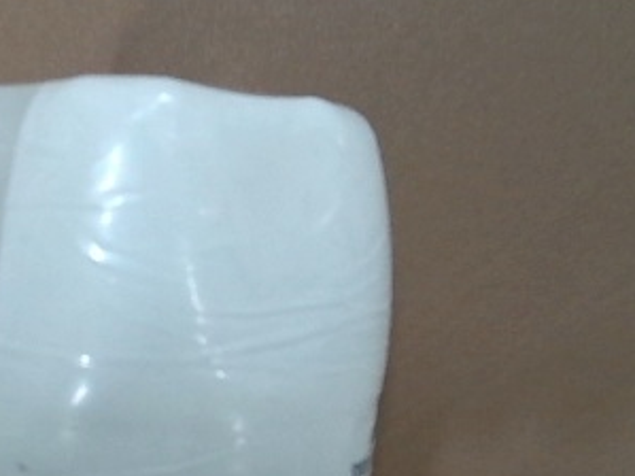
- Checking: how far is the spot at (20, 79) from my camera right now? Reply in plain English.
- In this image, the depth of the spot at (20, 79) is roughly 0.184 m.
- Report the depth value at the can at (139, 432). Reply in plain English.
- Along the camera's viewing axis, the can at (139, 432) is 0.099 m out.
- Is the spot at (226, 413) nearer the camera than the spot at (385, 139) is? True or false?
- true
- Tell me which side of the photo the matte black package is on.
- The package isn't matte black; it's a shiny white one, on the left side of the photo.
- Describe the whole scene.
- A white, plastic-wrapped object with rounded corners lies on a plain brown surface. It fills much of the left side and runs out of view, with bright reflections and wrinkles on its wrapping. The image is somewhat blurry, and the right side shows only the bare surface.
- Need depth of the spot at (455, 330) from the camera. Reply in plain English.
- In camera coordinates, the spot at (455, 330) has a depth of 0.190 m.
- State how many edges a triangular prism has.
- Nine edges
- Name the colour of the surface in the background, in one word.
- Brown
